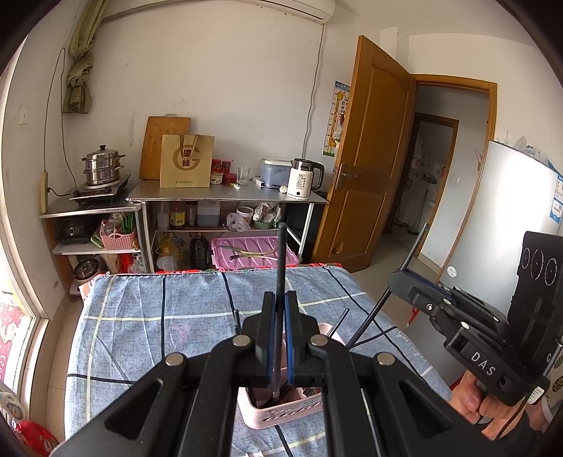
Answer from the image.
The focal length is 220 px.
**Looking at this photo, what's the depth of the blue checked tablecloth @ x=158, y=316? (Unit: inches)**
15.6 inches

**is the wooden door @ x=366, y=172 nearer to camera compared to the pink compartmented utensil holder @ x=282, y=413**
Nope

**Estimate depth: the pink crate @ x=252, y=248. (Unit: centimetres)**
144.6 centimetres

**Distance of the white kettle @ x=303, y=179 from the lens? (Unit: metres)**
1.231 metres

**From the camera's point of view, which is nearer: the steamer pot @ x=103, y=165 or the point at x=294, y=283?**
The point at x=294, y=283

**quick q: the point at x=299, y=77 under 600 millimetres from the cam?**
Nope

